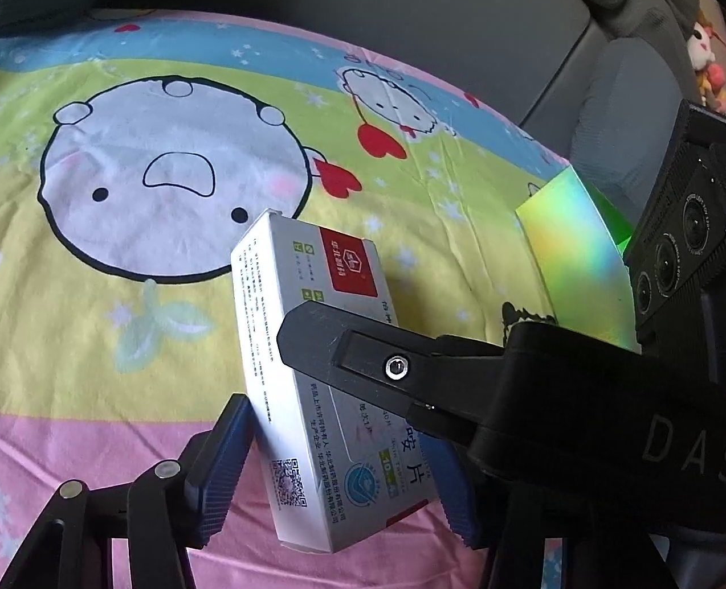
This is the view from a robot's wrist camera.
closer to camera (the surface at (43, 383) vs the surface at (118, 250)): surface at (43, 383)
straight-line distance the surface at (43, 383) to the surface at (362, 481) (cm): 11.0
the surface at (582, 518) vs the surface at (570, 303) nearer: surface at (582, 518)
measured distance the surface at (582, 518) to the surface at (570, 303) (cm): 20.5
camera range to the surface at (362, 481) (cm): 8.7
the surface at (391, 339) depth from viewpoint (cm): 7.3
range the surface at (391, 339) to the surface at (118, 250) (cm): 11.2
the surface at (54, 214) range from camera (cm): 10.2
